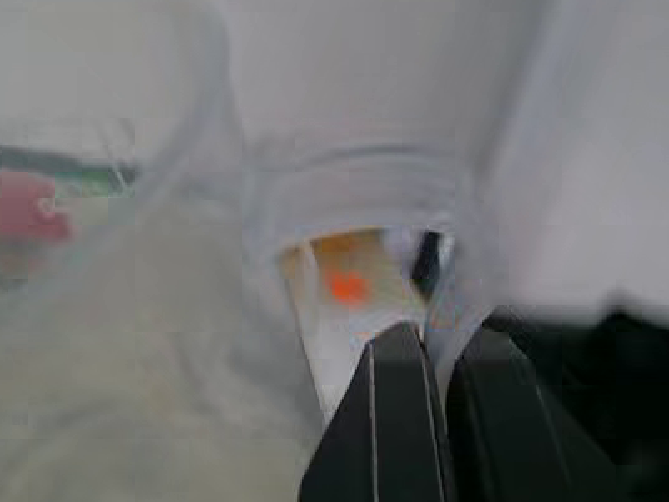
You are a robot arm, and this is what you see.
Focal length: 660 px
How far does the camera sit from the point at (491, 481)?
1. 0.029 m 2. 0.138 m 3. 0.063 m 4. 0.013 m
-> 3.
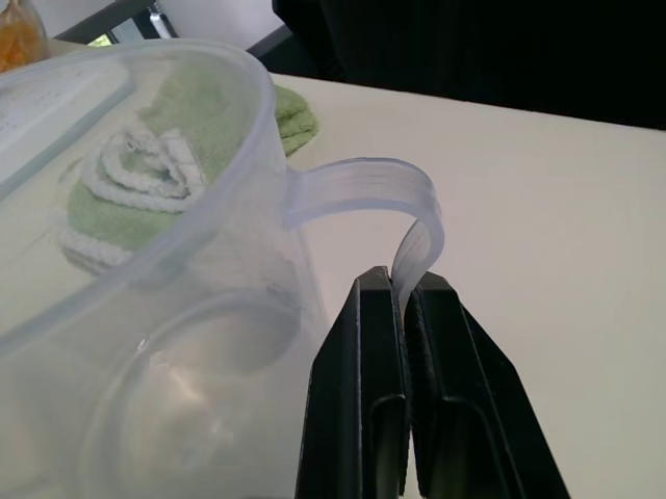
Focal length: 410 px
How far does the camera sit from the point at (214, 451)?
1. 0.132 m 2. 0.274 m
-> 1.
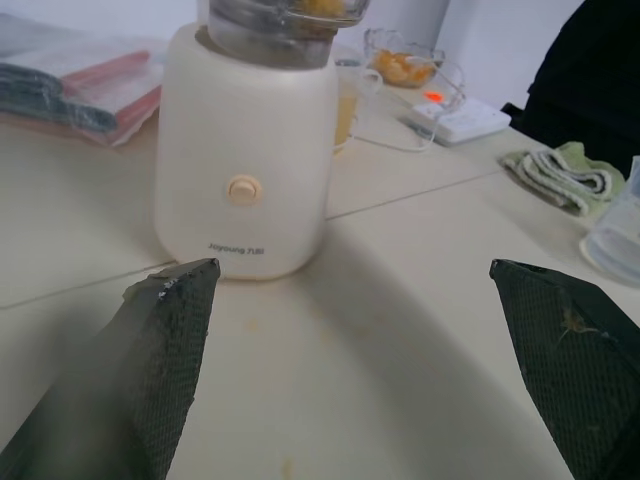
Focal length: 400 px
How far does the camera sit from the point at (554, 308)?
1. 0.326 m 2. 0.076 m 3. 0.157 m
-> 2.
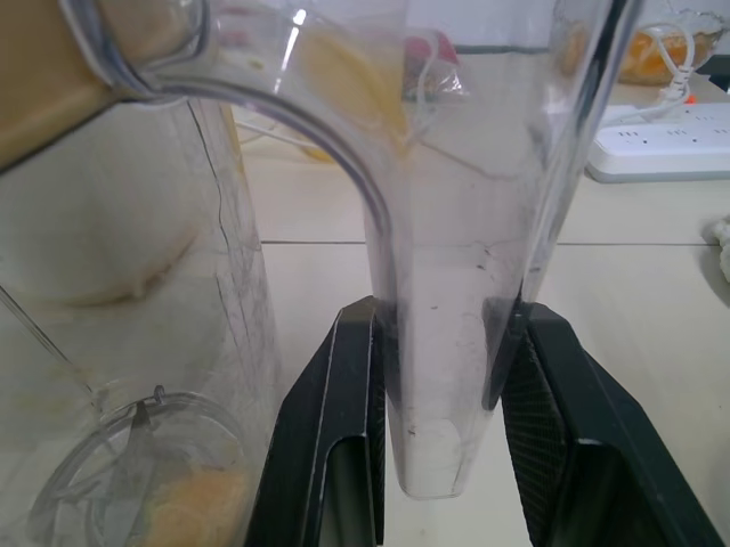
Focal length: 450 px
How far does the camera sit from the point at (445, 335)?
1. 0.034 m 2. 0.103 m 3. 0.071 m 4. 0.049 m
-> 3.
